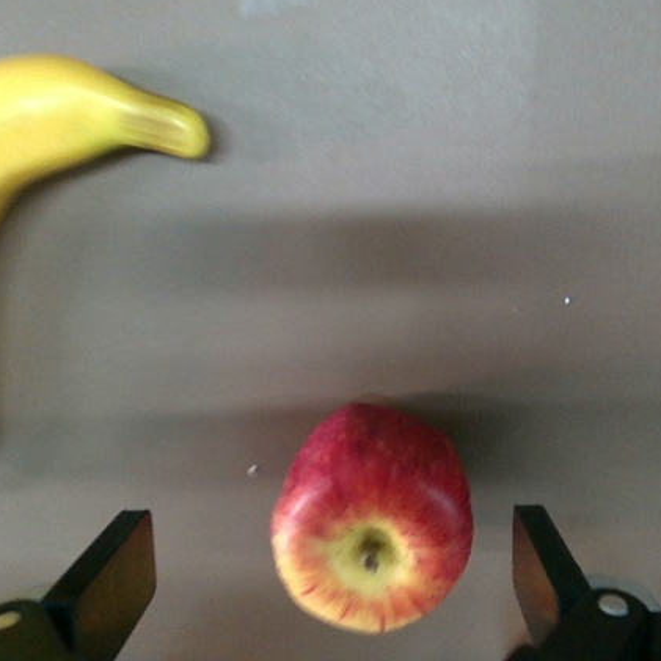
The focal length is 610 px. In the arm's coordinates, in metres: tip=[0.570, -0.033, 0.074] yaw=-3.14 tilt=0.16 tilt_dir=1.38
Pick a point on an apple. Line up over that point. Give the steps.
Apple: pixel (374, 522)
Where the gripper would land: (346, 459)
Error right in the picture ≈ 0.010 m
Error up in the picture ≈ -0.016 m
Picture right, in the arm's axes = (cos(yaw), sin(yaw)) = (cos(-3.14), sin(-3.14)) = (-1.000, -0.002)
Picture up, in the arm's axes = (-sin(yaw), cos(yaw)) = (0.002, -1.000)
Move = error right · picture right + error up · picture up = 0.010 · (-1.000, -0.002) + (-0.016) · (0.002, -1.000) = (-0.010, 0.016) m
Target = tip + move = (0.570, -0.033) + (-0.010, 0.016) = (0.560, -0.017) m
Distance to move = √((-0.010)² + 0.016²) = 0.019 m
Lined up already (within 0.02 m)? 0.019 < 0.02, so yes
